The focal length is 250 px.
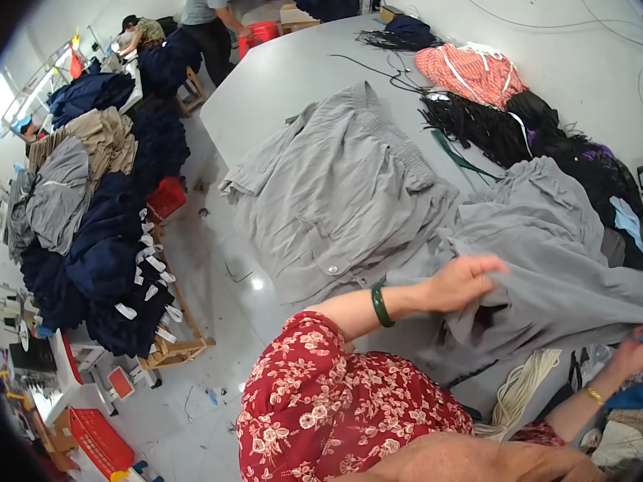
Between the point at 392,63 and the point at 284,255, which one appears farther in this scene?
the point at 392,63

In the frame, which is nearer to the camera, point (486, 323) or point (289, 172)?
point (486, 323)

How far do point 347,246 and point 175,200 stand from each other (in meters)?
1.475

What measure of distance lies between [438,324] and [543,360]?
1.179 ft

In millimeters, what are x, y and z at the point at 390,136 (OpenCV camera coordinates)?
(172, -264, 567)

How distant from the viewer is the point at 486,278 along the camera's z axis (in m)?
0.238

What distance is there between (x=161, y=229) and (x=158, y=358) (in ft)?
2.993

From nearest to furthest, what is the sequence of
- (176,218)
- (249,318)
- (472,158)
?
(472,158), (249,318), (176,218)

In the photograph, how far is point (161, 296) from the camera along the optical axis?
877mm

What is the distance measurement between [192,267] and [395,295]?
1.377 m

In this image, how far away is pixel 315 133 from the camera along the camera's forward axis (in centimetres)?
58.0

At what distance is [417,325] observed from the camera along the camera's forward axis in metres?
0.498

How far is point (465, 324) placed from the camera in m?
0.293

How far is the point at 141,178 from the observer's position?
1009 mm

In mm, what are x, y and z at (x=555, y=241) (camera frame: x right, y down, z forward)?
(393, 4, 275)

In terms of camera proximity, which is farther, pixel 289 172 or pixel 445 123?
pixel 445 123

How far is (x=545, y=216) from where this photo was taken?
0.310 m

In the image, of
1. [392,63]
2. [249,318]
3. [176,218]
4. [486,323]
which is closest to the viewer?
[486,323]

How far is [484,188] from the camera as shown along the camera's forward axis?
0.517 meters

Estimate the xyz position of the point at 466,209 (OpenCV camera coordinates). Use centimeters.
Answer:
(31.4, -6.8, 46.9)

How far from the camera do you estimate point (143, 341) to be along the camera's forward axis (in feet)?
2.463

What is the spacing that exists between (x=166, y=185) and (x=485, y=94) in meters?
1.912

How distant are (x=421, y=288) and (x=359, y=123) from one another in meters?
0.485
